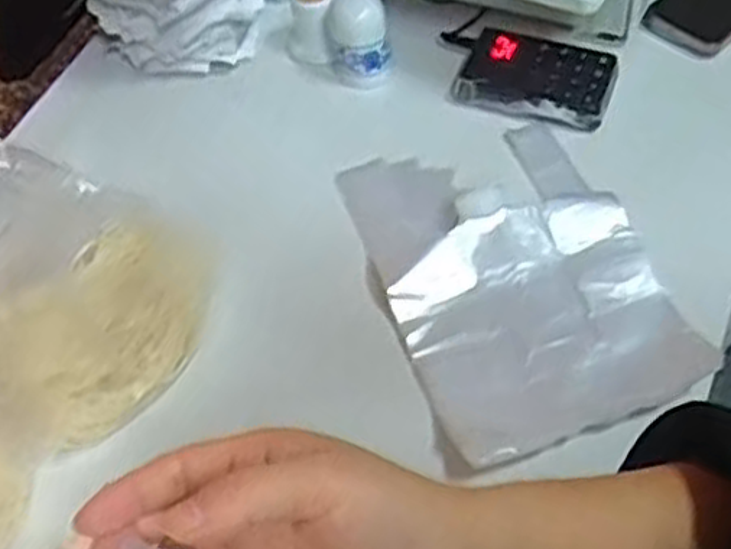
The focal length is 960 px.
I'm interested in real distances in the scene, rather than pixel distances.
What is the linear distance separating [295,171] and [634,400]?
333 mm

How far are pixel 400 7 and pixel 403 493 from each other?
0.57 meters

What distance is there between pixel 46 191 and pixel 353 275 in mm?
221

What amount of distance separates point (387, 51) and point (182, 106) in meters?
0.17

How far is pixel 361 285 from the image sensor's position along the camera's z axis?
668mm

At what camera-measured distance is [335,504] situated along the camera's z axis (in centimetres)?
31.8

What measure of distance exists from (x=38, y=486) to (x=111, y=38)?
376 millimetres

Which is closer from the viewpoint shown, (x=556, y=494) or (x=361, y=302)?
(x=556, y=494)

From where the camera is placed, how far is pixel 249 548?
36.7 cm

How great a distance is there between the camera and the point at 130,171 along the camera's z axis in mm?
798

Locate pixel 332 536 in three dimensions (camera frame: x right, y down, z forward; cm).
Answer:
(-1.1, 8.9, 32.1)

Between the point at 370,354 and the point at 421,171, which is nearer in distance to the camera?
the point at 370,354

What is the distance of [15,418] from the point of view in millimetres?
609

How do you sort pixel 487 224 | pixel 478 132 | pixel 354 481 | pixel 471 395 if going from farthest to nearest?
pixel 478 132 > pixel 487 224 > pixel 471 395 > pixel 354 481

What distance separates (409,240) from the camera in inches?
26.75

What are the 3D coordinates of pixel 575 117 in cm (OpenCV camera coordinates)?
(16.2, -11.9, 73.6)

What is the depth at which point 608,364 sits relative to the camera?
612 mm

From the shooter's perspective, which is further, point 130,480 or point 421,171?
point 421,171

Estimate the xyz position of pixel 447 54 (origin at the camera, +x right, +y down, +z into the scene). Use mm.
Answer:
(68, -176, 789)

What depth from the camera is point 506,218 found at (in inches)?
26.52

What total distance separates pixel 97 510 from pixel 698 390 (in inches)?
15.04

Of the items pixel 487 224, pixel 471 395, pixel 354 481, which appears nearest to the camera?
pixel 354 481

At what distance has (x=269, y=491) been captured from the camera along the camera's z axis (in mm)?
315
